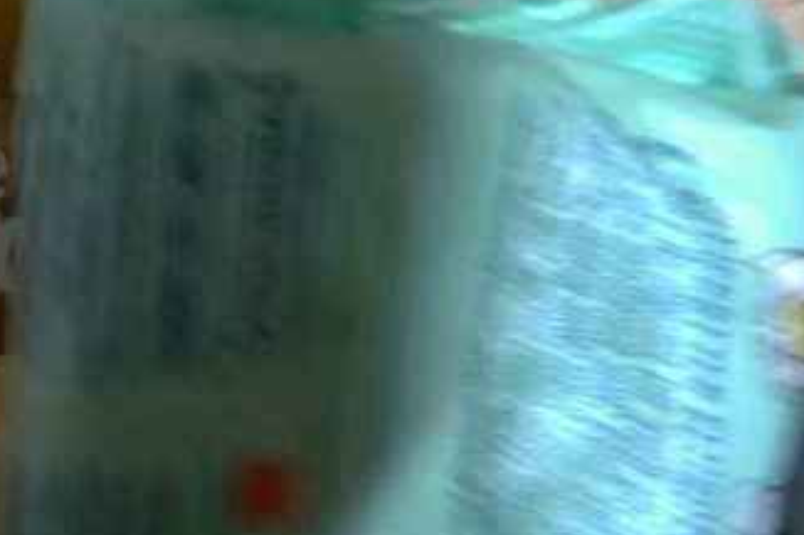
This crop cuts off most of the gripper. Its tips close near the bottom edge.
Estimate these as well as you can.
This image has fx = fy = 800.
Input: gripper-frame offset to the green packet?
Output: 13 mm to the right; 37 mm up; 11 mm back
